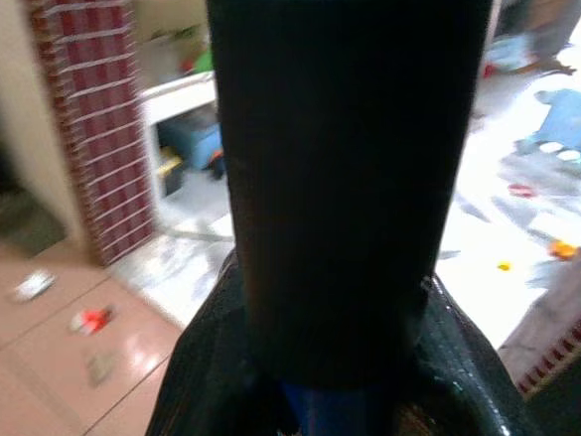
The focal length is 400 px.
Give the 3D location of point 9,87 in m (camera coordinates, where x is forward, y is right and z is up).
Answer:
(0.890, -0.624, 0.289)

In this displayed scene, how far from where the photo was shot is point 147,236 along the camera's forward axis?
1116 mm

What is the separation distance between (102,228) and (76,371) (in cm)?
32.6

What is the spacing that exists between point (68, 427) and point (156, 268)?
0.403 m

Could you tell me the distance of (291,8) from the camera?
4.9cm

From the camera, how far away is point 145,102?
38.52 inches

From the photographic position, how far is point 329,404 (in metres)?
0.061

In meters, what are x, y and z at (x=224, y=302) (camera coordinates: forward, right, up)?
(0.066, -0.011, -0.014)

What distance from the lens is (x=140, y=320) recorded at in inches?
36.86

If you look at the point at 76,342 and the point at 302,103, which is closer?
the point at 302,103

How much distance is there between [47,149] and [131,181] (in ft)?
0.627

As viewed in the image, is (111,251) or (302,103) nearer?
(302,103)

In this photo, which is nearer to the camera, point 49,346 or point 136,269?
point 49,346

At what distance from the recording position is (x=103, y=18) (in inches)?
29.61

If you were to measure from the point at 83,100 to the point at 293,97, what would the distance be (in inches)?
34.17

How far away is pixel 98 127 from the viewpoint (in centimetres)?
84.4

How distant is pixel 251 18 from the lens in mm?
51
